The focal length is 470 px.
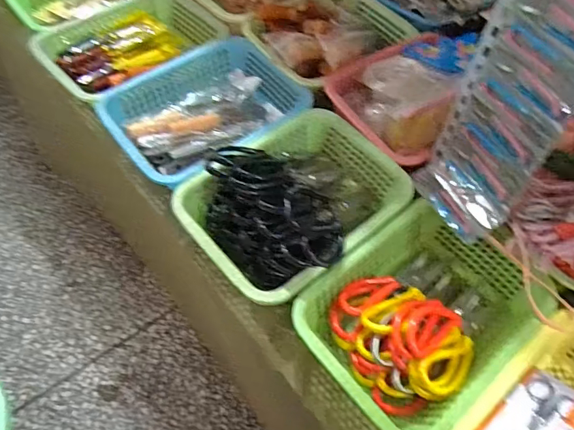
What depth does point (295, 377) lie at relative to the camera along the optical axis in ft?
1.982

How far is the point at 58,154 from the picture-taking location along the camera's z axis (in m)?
1.326

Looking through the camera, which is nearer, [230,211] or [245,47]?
[230,211]

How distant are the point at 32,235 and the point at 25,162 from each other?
0.879 ft

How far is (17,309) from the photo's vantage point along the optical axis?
1046mm

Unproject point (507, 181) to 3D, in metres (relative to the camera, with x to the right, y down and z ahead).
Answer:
(0.283, -0.043, 0.604)

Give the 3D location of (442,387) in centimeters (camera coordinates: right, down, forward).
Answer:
(18.0, 20.0, 55.3)

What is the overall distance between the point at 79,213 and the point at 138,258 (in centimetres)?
21.5

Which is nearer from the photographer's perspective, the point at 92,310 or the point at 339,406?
the point at 339,406

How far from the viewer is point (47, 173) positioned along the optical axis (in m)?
1.313

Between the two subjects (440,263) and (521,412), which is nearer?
(521,412)

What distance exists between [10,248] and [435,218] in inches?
38.32

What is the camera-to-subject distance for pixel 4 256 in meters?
1.115

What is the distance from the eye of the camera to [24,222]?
1182mm

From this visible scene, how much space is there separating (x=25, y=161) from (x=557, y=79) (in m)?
1.295

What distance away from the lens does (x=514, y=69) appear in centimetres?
53.8

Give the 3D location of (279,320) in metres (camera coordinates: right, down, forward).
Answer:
(-0.010, 0.143, 0.653)

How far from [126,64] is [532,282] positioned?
0.763 m

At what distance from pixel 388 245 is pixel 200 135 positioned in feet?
1.140

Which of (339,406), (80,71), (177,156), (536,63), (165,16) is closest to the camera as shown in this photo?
(536,63)

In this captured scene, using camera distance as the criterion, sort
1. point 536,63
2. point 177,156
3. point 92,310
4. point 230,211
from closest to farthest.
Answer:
1. point 536,63
2. point 230,211
3. point 177,156
4. point 92,310

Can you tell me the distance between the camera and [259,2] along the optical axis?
924 mm

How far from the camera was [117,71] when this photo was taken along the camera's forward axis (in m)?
0.857
